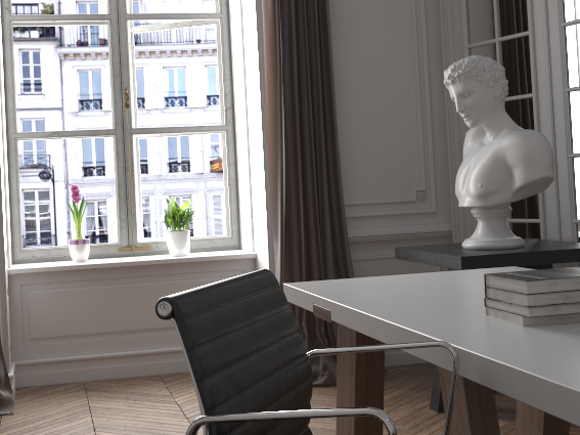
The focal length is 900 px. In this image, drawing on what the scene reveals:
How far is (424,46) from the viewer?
5.47 metres

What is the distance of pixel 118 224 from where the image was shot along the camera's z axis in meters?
5.81

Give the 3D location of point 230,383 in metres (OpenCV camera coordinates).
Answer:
(-0.10, 0.28, 1.57)

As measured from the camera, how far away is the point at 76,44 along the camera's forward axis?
8364 mm

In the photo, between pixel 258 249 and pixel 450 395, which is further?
pixel 258 249

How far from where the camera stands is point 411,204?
548cm

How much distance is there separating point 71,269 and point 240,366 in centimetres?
380

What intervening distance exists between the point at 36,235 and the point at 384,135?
4.13 meters

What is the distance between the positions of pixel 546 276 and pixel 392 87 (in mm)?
3392

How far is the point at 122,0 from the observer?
5634 millimetres

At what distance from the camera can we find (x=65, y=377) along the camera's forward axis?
5.28 metres

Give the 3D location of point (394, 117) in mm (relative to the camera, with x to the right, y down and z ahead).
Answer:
(622, -602, 5444)

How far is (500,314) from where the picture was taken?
2.24m

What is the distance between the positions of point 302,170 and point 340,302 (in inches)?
102

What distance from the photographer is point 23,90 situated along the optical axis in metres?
8.21

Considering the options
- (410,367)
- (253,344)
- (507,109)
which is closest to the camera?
(253,344)

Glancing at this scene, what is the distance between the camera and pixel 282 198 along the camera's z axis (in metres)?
5.10

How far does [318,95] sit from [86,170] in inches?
153

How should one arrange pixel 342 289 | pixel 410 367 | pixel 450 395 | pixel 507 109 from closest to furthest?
pixel 450 395, pixel 342 289, pixel 507 109, pixel 410 367

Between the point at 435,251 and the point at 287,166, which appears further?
the point at 287,166

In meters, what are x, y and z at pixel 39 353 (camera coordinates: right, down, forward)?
(-1.47, 0.80, 5.26)

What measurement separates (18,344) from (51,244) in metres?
3.21

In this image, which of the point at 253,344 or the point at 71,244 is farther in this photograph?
the point at 71,244
